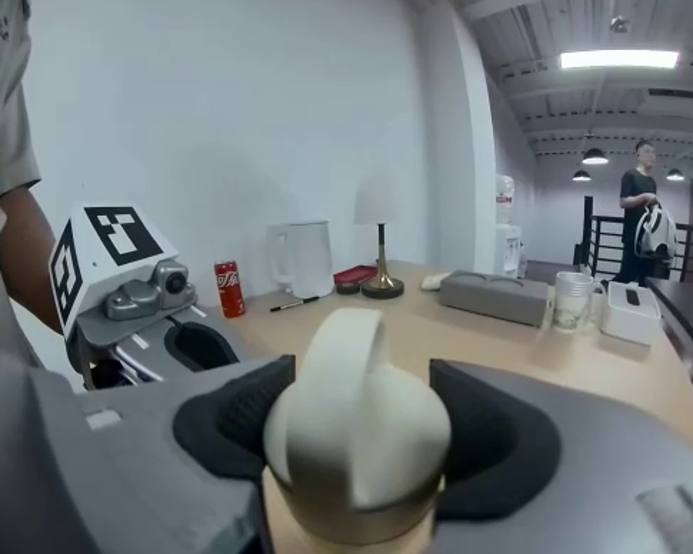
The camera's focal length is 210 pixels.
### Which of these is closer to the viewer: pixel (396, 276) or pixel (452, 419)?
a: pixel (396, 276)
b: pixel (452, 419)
b: pixel (452, 419)

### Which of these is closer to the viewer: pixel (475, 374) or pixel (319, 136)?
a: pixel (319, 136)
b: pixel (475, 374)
b: pixel (475, 374)

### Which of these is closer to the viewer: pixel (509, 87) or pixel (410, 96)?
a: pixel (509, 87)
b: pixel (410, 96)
b: pixel (410, 96)

